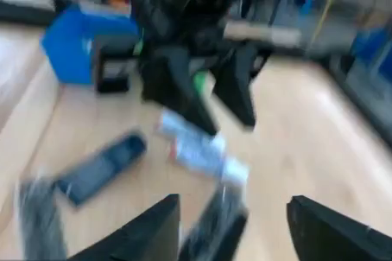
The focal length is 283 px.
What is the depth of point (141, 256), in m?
0.063
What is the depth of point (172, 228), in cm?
9.0
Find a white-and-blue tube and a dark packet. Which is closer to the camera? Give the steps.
White-and-blue tube: pixel (200, 151), depth ≈ 33.8 cm
Dark packet: pixel (101, 169), depth ≈ 28.8 cm
Compare the depths: 28.8 < 33.8
Closer to the camera: dark packet
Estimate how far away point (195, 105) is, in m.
0.208
